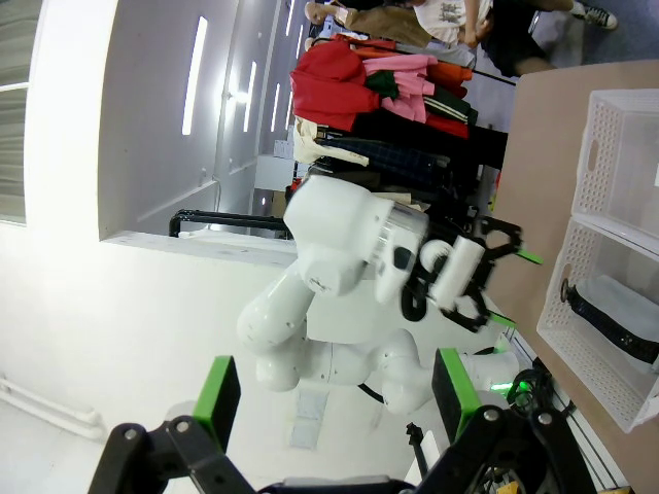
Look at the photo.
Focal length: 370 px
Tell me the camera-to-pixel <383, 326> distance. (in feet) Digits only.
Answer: 6.7
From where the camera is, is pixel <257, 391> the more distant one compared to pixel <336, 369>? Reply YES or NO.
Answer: YES.
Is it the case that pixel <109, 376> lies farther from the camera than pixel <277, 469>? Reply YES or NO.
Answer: NO.
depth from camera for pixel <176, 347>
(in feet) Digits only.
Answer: 6.5
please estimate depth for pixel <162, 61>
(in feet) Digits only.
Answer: 7.2
